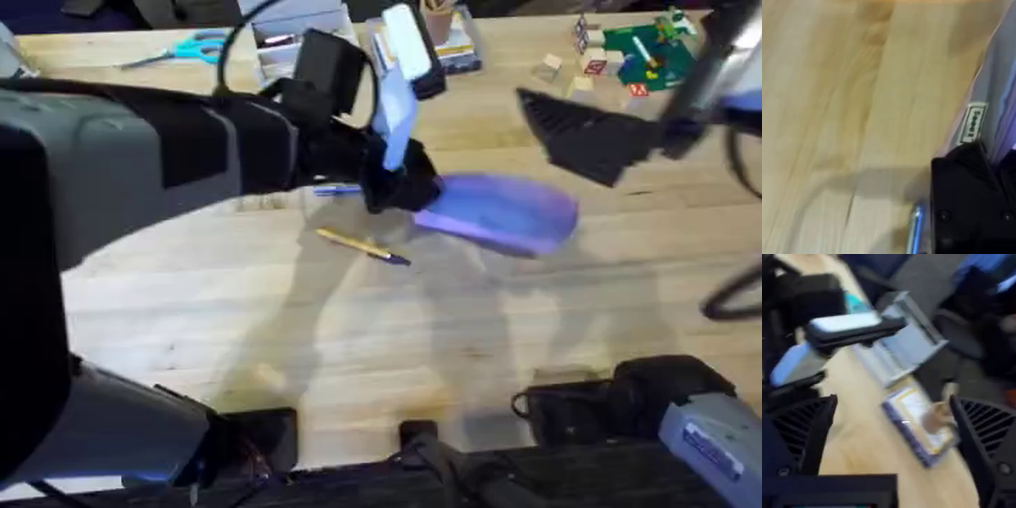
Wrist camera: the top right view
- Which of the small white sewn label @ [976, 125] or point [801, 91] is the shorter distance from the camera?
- The small white sewn label @ [976, 125], it seems.
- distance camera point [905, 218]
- I'd estimate 24.7 centimeters.
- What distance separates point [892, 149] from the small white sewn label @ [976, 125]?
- It comes to 12.4 centimeters.
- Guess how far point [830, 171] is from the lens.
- It's 27.1 centimeters away.
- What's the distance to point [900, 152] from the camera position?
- Close to 26.7 centimeters.
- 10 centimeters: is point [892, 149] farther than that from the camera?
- Yes.
